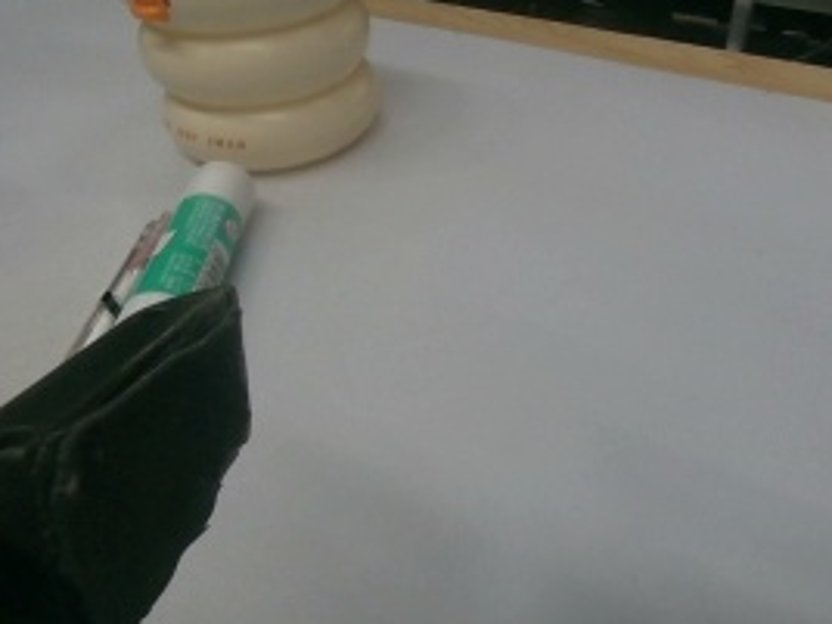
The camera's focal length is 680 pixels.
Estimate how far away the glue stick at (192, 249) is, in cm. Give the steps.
Actual size: about 2.4 cm
Opposite edges: (165, 235), (225, 267)
Size in pixels = sqrt((225 - 165)^2 + (267 - 235)^2) = 68 px
Distance = focal length * actual size / size in pixels = 680 * 2.4 / 68 = 24.0 cm
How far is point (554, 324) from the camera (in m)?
0.237
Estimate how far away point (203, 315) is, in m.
0.074
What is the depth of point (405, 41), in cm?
43.6
